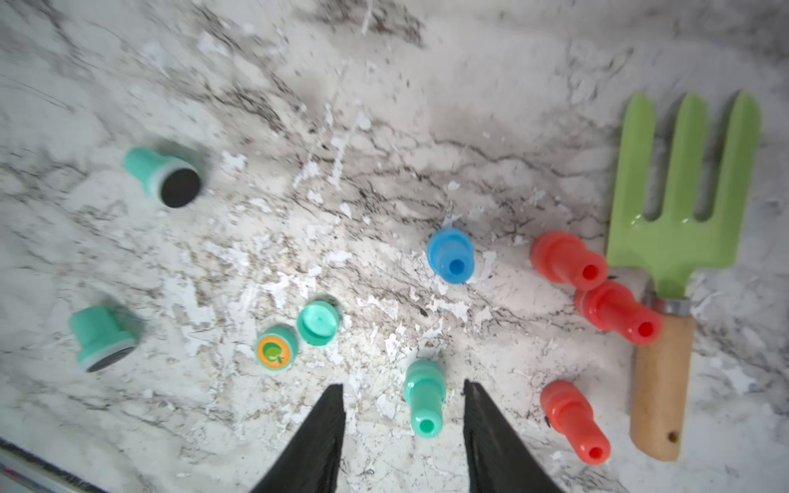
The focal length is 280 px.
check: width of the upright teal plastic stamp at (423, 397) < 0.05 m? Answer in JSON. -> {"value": true}
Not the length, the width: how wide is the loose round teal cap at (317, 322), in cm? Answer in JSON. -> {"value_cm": 2.7}
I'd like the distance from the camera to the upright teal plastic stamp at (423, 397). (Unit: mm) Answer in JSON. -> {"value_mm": 158}
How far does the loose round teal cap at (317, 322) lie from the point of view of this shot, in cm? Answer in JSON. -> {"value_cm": 17.9}
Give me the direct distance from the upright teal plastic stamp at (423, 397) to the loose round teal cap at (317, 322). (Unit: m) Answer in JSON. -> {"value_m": 0.078}
